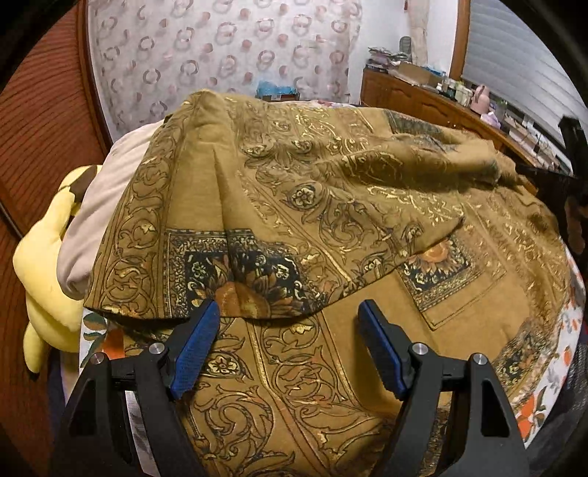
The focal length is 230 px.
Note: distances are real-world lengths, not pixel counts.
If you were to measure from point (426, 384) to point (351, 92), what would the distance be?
7.783 feet

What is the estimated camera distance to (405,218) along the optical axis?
154 millimetres

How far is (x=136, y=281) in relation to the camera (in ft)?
0.315

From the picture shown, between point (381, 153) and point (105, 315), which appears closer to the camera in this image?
point (105, 315)

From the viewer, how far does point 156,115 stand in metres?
1.458

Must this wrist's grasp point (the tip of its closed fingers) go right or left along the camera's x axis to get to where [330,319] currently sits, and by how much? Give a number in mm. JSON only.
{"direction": "right", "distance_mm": 23}

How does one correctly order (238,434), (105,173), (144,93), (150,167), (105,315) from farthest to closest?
(144,93) > (105,173) > (150,167) > (105,315) > (238,434)

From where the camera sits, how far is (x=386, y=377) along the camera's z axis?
69mm

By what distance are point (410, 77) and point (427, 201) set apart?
6.028 feet

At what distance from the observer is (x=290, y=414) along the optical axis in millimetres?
76

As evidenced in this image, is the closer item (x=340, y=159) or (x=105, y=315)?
(x=105, y=315)

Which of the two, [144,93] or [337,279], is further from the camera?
[144,93]

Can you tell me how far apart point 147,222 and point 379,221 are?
14.6cm

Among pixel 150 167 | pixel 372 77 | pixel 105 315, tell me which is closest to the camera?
pixel 105 315

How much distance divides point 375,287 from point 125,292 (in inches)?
5.53

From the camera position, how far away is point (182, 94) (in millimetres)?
1411

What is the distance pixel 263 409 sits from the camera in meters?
0.077

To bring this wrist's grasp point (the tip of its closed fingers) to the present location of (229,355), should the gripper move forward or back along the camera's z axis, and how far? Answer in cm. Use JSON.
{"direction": "back", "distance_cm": 2.9}

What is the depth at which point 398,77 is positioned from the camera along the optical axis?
1.289 meters

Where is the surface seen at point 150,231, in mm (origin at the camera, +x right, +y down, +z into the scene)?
(-73, -9, 105)

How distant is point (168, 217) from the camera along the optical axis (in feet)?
0.376

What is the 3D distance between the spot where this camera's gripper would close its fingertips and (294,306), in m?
0.016

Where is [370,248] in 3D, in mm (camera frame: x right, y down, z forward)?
(54, 1, 141)

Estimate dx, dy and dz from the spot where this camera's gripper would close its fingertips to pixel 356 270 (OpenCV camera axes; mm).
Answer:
(42, -21, 3)

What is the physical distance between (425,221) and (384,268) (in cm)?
6.3

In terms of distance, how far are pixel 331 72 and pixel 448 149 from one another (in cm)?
196.4

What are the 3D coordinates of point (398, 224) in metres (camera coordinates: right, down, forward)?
(0.080, -0.017, 0.149)
